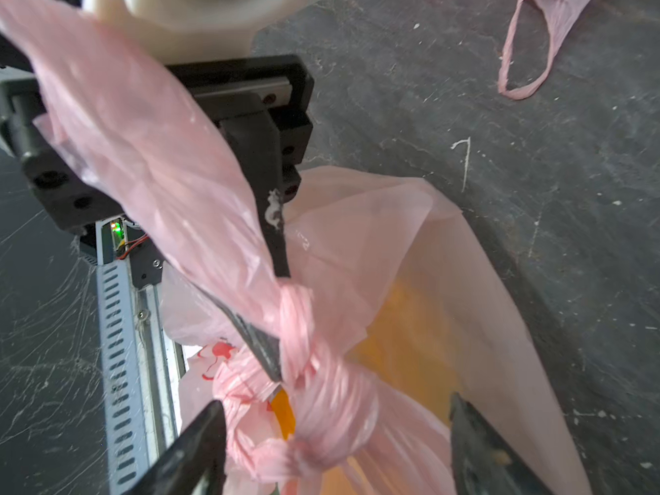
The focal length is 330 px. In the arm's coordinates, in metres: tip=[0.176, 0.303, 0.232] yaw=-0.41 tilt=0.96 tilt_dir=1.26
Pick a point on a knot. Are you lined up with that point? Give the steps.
Knot: pixel (332, 416)
Spot straight below the gripper: (345, 414)
Error right in the image: about -0.004 m
Error up in the image: about -0.001 m
Image right, in the arm's axes = (cos(yaw), sin(yaw)) = (cos(-0.41), sin(-0.41)) = (0.917, -0.399)
Image up, in the arm's axes = (-sin(yaw), cos(yaw)) = (0.399, 0.917)
Move = error right * image right + error up * image up = -0.004 * (0.917, -0.399) + (-0.001) * (0.399, 0.917) = (-0.004, 0.001) m
New position = tip + move = (0.176, 0.303) + (-0.004, 0.001) = (0.172, 0.304) m
Distance to move = sqrt((-0.004)^2 + 0.001^2) = 0.004 m
Lined up (within 0.02 m)? 0.004 < 0.02, so yes
